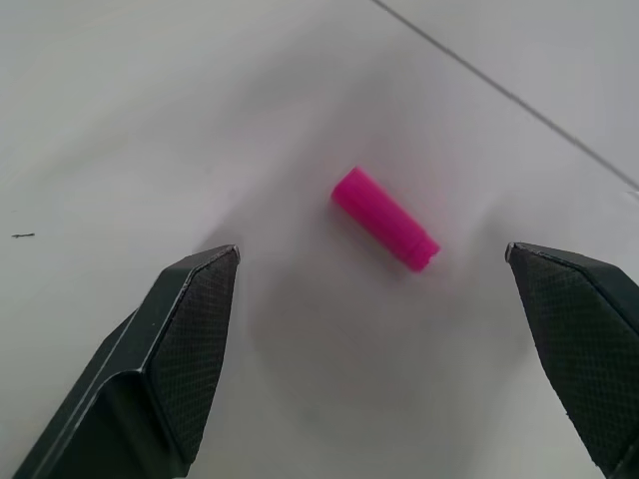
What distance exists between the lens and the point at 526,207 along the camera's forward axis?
0.138 m

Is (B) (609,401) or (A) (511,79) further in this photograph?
(A) (511,79)

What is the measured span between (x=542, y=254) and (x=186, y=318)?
0.076 metres

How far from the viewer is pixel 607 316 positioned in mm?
64

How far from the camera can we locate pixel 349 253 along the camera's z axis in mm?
121

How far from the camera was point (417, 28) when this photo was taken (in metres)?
0.155

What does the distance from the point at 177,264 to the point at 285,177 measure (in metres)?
0.057

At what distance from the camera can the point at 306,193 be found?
0.125 meters

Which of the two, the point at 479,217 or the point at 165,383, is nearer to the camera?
the point at 165,383

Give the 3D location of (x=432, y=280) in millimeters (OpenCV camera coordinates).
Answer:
(36, 13, 121)

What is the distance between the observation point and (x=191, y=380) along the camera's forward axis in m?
0.069

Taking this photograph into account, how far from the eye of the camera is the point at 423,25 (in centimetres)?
15.6

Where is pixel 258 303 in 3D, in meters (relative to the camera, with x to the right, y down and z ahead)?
(-0.016, 0.018, 0.112)

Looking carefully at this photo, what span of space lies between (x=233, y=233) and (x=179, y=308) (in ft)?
0.175

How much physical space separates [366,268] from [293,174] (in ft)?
0.125

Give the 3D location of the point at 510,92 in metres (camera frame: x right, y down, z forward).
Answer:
(0.077, -0.058, 0.153)

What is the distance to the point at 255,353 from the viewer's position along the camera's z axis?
10.6 centimetres

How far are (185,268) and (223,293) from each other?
0.016m

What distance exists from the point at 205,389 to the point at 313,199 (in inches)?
2.69

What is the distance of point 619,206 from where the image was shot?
0.147 metres

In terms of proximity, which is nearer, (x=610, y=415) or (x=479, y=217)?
(x=610, y=415)
